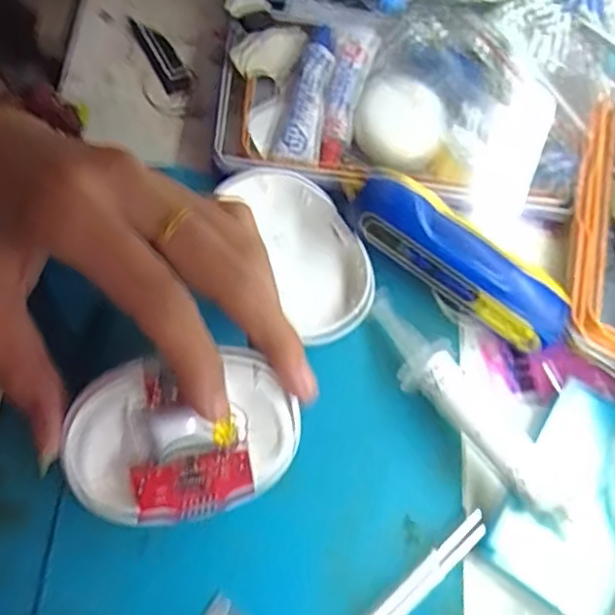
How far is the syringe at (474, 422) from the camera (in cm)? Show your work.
Edge pixels: (372, 315), (569, 504)
True span ≈ 11.8 cm
Span in the image = √((569 − 372)² + (504 − 315)²) = 273 px
Focal length ≈ 660 px
Distance from the camera = focal length × true span ÷ span in the image = 660 × 11.8 ÷ 273 = 28.5 cm
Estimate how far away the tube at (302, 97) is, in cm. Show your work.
Edge pixels: (315, 27), (293, 161)
True span ≈ 7.1 cm
Span in the image = √((315 − 293)² + (161 − 27)²) = 136 px
Distance from the camera = focal length × true span ÷ span in the image = 660 × 7.1 ÷ 136 = 34.5 cm
